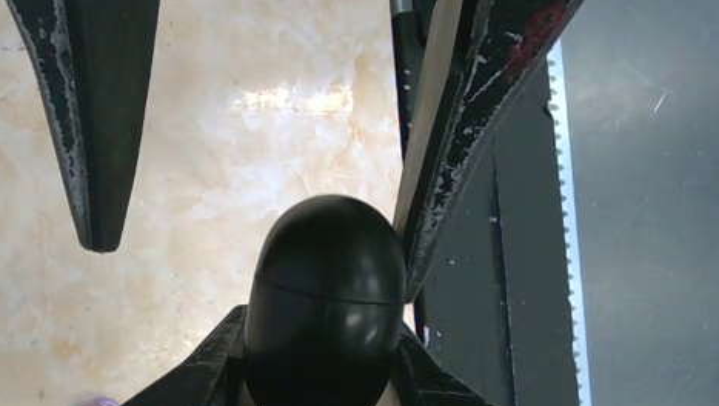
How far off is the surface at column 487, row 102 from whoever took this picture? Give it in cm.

about 10.3 cm

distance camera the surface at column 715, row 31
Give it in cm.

about 56.4 cm

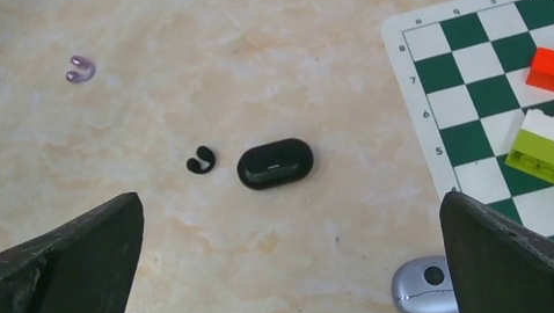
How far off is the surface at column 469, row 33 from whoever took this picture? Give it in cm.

about 46.5 cm

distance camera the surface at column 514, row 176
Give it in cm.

about 40.3 cm

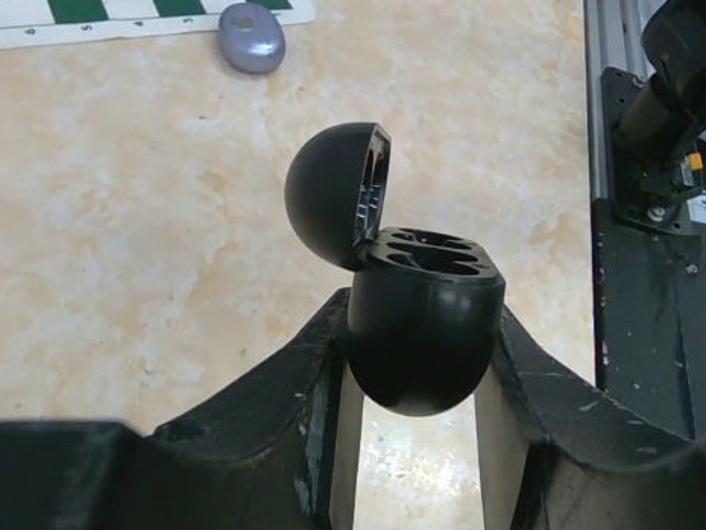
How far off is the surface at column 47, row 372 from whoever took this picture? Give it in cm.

about 35.3 cm

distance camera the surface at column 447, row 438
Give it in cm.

about 38.0 cm

